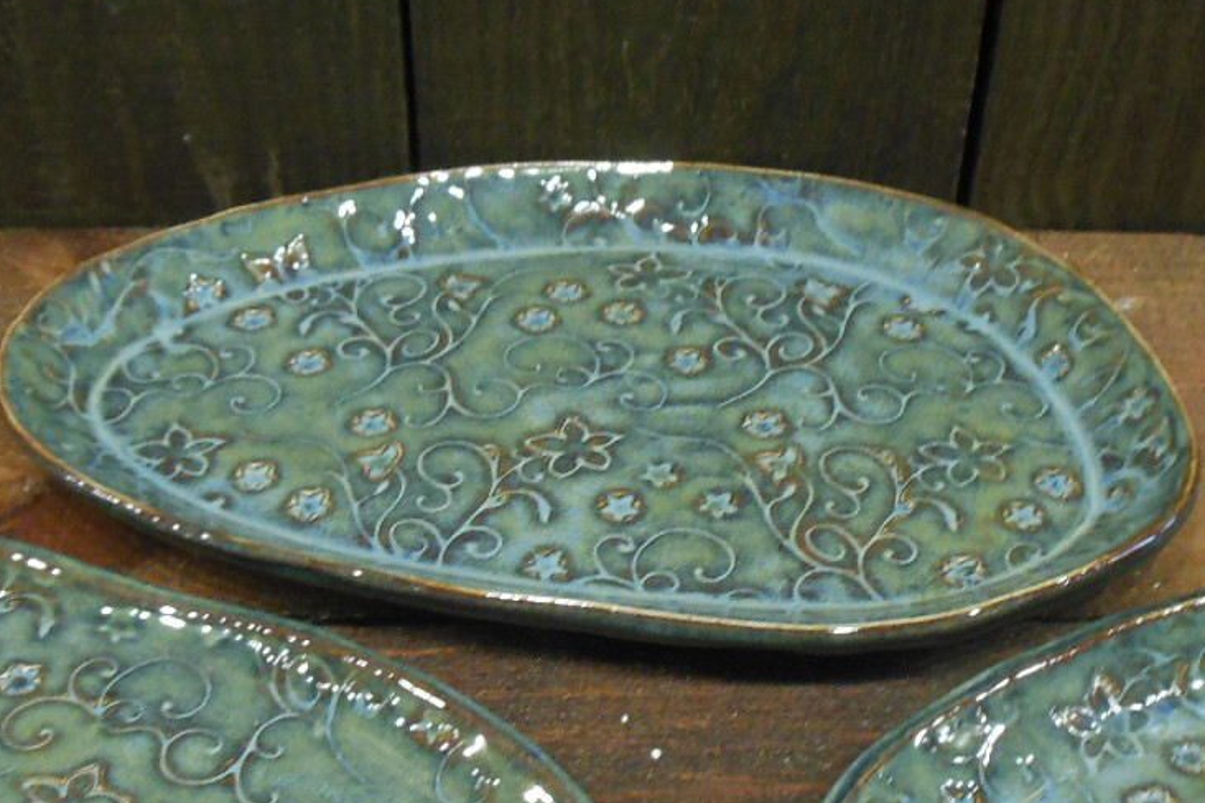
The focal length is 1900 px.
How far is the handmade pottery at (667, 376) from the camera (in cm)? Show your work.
Opposite edges: (5, 347), (1192, 441)
Real size ~ 28.0 cm
Apparent size = sqrt((1192 - 5)**2 + (441 - 347)**2) = 1191 px
Distance = focal length * real size / apparent size = 1900 * 28.0 / 1191 = 44.7 cm
